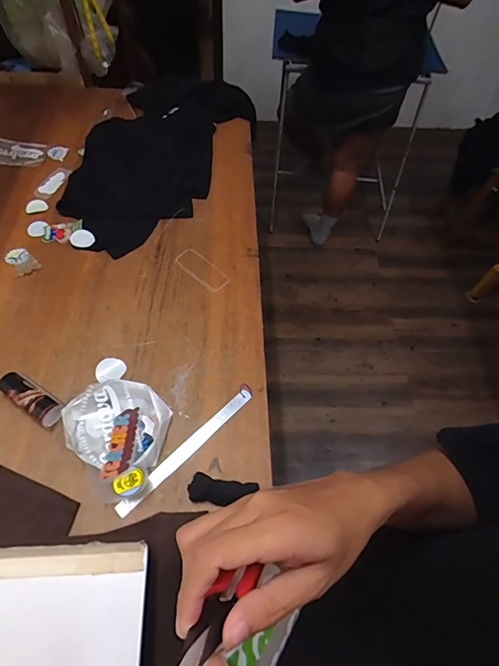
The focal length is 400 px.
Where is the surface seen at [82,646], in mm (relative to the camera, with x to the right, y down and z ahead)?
(-205, 386, 490)

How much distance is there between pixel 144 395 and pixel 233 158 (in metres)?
0.808

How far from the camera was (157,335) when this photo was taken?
2.991ft

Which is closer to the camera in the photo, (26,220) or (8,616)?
(8,616)

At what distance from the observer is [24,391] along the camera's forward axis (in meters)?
0.790

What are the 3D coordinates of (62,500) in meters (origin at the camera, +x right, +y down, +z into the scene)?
(-0.339, 0.304, 0.721)

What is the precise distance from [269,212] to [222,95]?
793mm

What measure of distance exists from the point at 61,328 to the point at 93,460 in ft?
1.098

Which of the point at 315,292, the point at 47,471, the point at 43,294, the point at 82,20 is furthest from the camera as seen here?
the point at 315,292

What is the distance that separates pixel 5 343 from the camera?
2.865 feet

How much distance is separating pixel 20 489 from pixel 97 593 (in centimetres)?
31.5

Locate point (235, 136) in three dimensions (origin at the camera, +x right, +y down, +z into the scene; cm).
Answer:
(-4.5, -64.2, 130.2)

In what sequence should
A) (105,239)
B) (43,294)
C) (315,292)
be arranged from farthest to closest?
(315,292) → (105,239) → (43,294)

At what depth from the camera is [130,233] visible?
1.070m

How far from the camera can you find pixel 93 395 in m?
0.792

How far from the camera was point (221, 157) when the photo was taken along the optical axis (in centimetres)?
123.5

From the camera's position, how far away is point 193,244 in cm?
106.4

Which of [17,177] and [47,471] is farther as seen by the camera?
[17,177]

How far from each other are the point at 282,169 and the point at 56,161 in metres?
1.276

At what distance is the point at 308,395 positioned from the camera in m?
1.714

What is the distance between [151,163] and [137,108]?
0.257 m

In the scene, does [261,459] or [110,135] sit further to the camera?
[110,135]

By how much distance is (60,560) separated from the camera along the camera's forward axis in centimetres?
54.0
